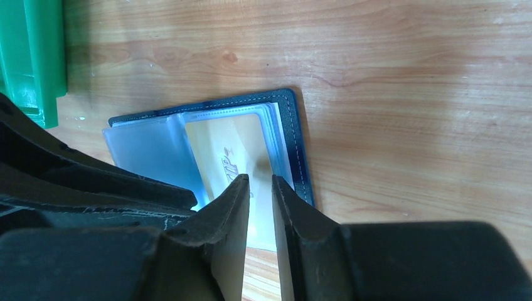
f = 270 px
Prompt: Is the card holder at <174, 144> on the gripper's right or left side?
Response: left

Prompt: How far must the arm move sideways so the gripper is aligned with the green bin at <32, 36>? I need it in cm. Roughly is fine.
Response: left 14 cm

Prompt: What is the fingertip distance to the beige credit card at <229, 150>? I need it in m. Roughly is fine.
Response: 0.02 m

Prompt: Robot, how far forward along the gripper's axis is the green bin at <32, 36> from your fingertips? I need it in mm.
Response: 82 mm

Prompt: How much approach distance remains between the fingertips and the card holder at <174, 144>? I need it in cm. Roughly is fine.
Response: 3 cm

